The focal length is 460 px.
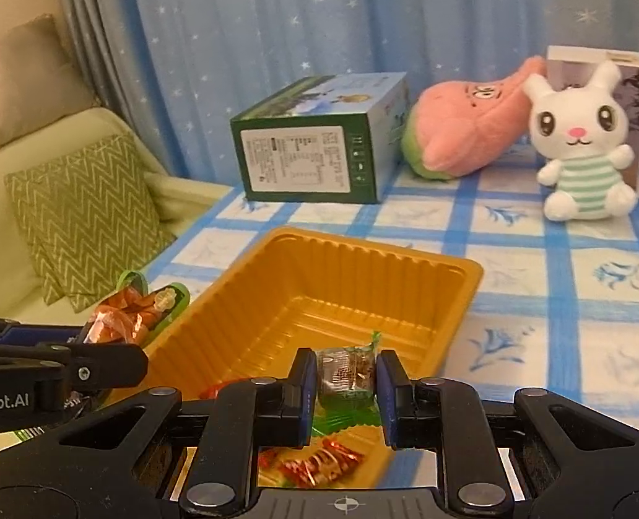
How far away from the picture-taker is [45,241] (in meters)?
1.07

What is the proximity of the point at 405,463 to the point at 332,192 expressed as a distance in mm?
405

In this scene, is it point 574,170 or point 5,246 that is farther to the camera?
point 5,246

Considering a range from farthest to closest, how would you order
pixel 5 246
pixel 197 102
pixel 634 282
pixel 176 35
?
pixel 197 102
pixel 176 35
pixel 5 246
pixel 634 282

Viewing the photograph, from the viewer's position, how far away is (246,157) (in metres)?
0.65

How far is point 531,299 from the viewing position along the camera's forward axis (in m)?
0.41

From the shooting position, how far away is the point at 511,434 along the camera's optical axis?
0.08m

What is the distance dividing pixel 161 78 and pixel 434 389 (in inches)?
55.51

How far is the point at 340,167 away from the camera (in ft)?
1.98

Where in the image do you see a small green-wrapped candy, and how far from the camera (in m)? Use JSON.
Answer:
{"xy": [344, 370], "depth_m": 0.134}

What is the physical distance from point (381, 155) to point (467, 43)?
366mm

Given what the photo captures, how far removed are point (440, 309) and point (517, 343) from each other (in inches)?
2.97

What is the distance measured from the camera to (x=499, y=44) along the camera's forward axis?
0.75 meters

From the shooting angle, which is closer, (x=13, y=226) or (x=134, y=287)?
(x=134, y=287)

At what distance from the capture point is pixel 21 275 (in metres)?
1.15

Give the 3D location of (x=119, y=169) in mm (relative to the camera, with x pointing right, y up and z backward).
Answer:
(-566, 250, -1207)

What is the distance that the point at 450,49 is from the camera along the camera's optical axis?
0.79 metres

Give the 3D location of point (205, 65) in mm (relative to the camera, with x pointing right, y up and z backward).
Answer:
(-325, 537, -1189)
